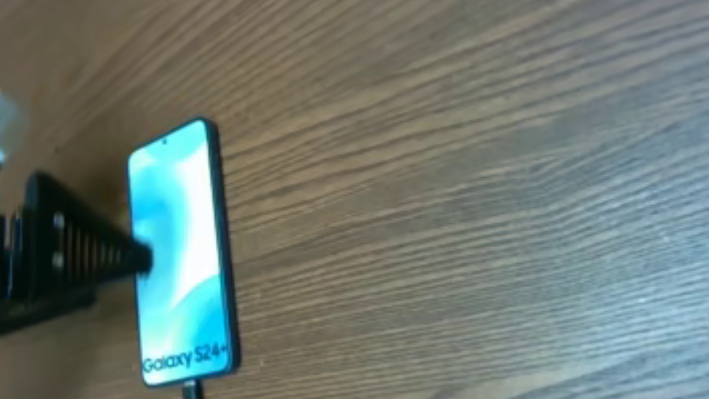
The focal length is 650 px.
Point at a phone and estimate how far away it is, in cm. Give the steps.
Pixel: (189, 343)
Edges: (172, 131), (191, 377)
Size in pixels = √((191 − 172)² + (377 − 131)²) = 247 px
Physical size ≈ 15.4 cm
Depth = focal length × physical size ÷ size in pixels = 650 × 15.4 ÷ 247 = 40.5 cm
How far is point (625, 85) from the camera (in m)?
0.273
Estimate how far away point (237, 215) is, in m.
0.384
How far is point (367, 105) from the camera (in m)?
0.343
